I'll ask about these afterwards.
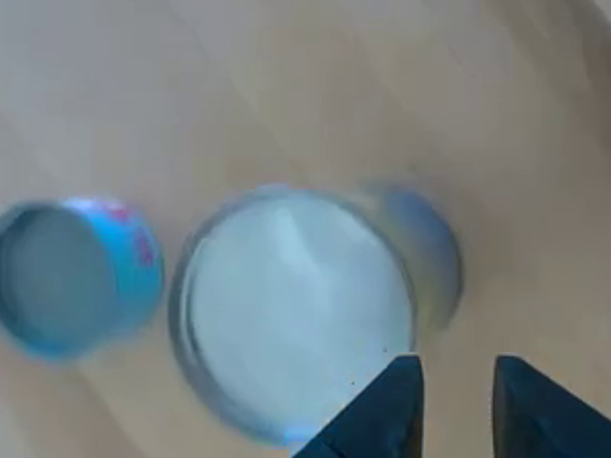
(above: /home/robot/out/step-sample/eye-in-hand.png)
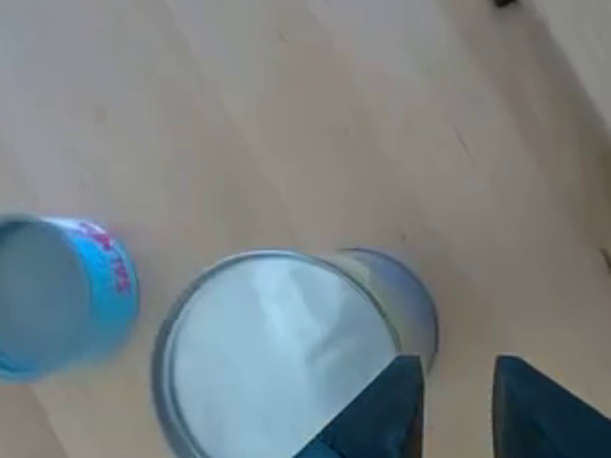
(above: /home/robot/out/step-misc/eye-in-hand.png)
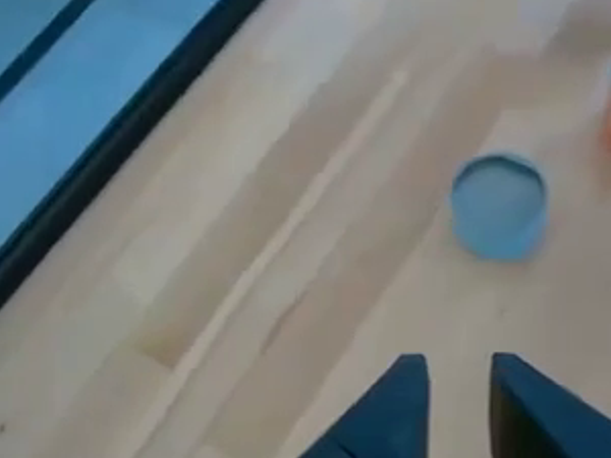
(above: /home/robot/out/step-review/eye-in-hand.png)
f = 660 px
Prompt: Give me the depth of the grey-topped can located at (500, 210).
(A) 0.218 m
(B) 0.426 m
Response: (B)

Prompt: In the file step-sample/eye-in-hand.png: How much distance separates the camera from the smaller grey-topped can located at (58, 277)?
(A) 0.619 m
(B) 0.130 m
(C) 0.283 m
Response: (C)

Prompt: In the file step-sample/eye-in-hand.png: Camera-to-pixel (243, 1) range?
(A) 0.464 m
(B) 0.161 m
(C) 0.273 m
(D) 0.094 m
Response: (C)

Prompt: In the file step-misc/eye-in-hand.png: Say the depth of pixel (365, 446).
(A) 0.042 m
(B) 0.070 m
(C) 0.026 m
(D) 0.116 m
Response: (B)

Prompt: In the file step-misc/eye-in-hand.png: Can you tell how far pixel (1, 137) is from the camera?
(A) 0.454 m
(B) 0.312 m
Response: (B)

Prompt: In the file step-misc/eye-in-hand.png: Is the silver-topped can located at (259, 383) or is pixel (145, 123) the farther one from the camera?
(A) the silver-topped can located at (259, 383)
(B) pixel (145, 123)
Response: (B)

